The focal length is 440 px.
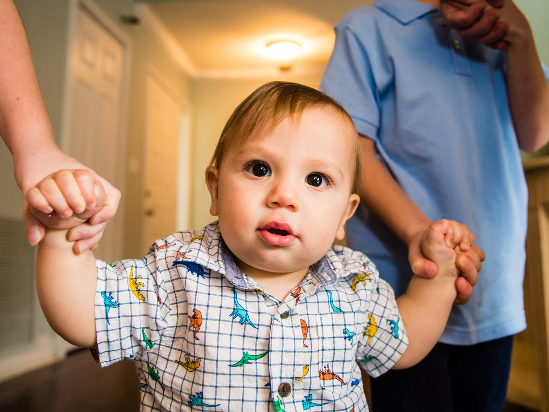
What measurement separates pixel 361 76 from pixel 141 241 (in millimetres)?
3645

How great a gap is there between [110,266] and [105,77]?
129 inches

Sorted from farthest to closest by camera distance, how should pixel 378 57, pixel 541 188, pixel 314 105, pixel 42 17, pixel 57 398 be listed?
pixel 42 17 > pixel 57 398 > pixel 541 188 > pixel 378 57 > pixel 314 105

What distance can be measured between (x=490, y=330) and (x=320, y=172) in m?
0.47

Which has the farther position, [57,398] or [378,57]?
[57,398]

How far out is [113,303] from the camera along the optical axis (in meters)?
0.61

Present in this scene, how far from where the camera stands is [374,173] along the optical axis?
0.84 meters

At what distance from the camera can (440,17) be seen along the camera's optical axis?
96 centimetres

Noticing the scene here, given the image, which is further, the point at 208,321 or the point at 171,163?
the point at 171,163

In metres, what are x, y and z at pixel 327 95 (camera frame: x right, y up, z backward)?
(0.10, 0.21, -0.84)

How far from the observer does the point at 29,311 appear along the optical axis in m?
2.56

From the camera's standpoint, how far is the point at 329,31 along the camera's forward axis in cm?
470

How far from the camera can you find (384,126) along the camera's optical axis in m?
0.91

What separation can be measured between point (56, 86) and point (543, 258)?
2.78 m

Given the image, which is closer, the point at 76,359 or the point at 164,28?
the point at 76,359

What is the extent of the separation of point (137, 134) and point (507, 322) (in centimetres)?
387

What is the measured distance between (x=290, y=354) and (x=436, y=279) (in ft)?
0.97

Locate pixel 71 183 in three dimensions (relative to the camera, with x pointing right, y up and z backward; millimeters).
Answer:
(-209, 23, -466)

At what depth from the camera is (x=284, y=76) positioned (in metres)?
5.78

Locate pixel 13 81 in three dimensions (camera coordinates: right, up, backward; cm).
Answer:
(-31, 15, -54)

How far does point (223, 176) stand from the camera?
695 millimetres

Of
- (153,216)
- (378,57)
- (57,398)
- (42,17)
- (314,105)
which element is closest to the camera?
(314,105)

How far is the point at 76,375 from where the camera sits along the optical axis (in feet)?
7.67
